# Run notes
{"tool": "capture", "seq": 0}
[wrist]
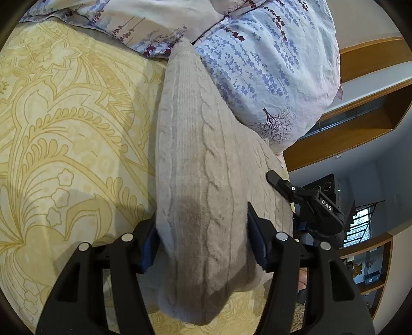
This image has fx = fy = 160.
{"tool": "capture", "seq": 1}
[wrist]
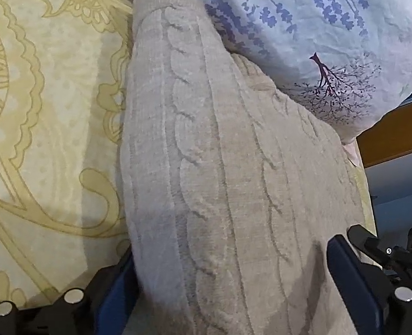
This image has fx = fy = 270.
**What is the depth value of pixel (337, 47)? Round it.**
~20 centimetres

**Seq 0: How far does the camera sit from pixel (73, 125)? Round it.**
~8 centimetres

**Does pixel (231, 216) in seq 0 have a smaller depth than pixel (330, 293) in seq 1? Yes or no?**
yes

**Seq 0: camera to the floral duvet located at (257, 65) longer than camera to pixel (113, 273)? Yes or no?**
yes

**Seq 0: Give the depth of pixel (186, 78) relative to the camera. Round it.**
~12 centimetres

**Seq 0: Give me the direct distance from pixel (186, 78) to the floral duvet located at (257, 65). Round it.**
~15 centimetres

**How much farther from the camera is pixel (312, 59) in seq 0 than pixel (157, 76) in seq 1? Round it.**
9 centimetres

